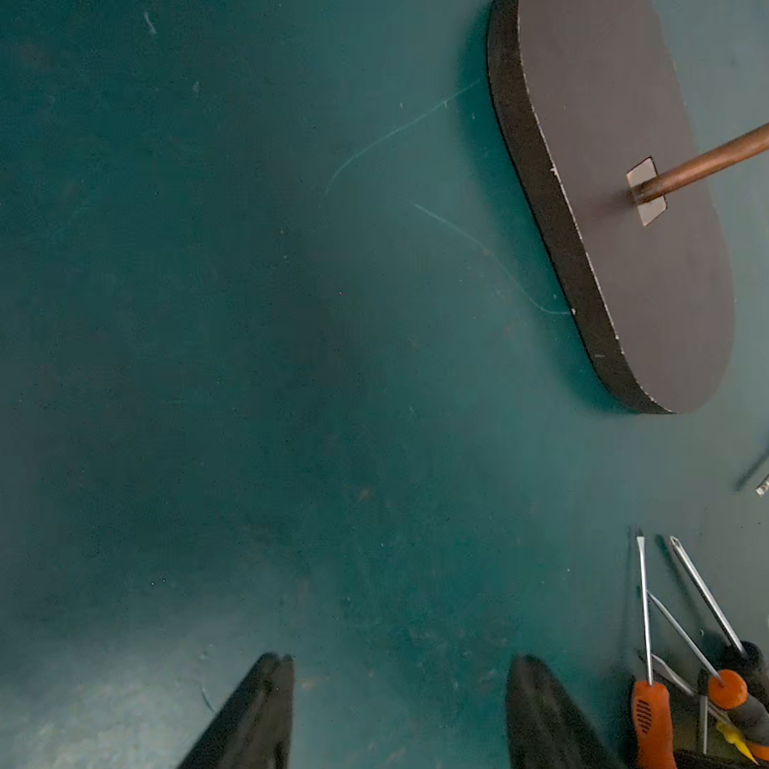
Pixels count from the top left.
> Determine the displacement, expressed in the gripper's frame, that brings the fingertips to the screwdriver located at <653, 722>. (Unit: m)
Right by 0.125 m; down by 0.146 m; forward by 0.085 m.
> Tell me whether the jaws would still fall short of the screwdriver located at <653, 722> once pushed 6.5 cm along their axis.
Yes.
